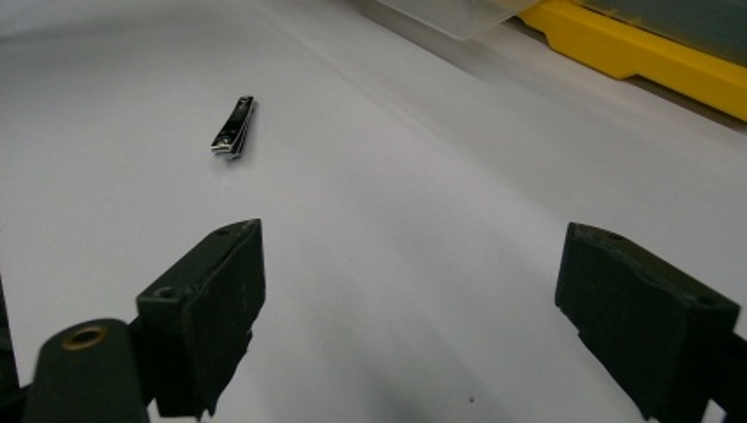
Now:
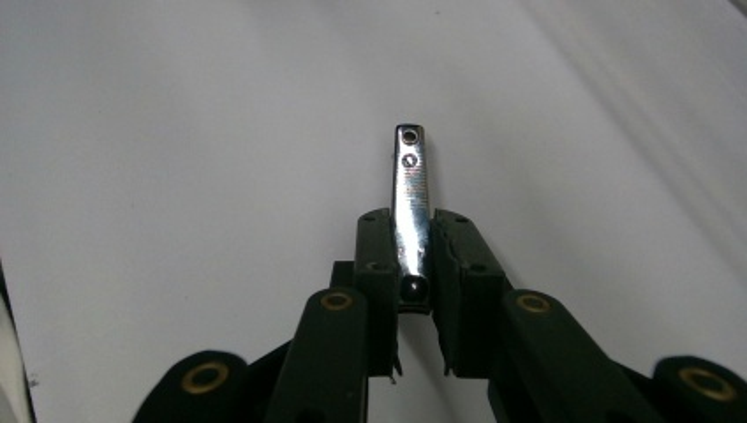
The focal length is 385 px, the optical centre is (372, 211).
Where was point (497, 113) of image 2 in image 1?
[291, 84]
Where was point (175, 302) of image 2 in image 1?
[103, 183]
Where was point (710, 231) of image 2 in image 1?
[395, 107]
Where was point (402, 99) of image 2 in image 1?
[242, 87]
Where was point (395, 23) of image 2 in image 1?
[240, 61]
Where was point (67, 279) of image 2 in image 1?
[36, 186]
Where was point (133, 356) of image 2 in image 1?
[73, 210]
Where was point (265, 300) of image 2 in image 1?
[157, 173]
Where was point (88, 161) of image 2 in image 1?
[58, 137]
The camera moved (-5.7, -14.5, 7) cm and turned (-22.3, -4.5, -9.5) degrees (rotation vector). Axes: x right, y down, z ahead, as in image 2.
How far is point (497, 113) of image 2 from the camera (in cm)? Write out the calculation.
Match in image 1: (291, 84)
Lens distortion: small
Corrected for the turn = (291, 84) rotated by (22.3, 4.5, 9.5) degrees = (348, -128)
Parallax in y = -128 - 113 = -241 px
Pixels from centre = -128 - 211 = -339 px
Depth = (focal length × move down - pixels from centre × move ahead) / parallax = (385 × (-14.5) - (-339) × 7) / (-241) = (-5582.5 - (-2373)) / (-241) = -3209.5 / (-241) = 13.3 cm
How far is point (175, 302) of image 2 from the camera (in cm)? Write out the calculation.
Match in image 1: (103, 183)
Lens distortion: small
Corrected for the turn = (103, 183) rotated by (22.3, 4.5, 9.5) degrees = (135, -22)
Parallax in y = -22 - 302 = -324 px
Pixels from centre = -22 - 211 = -233 px
Depth = (focal length × move down - pixels from centre × move ahead) / parallax = (385 × (-14.5) - (-233) × 7) / (-324) = (-5582.5 - (-1631)) / (-324) = -3951.5 / (-324) = 12.2 cm
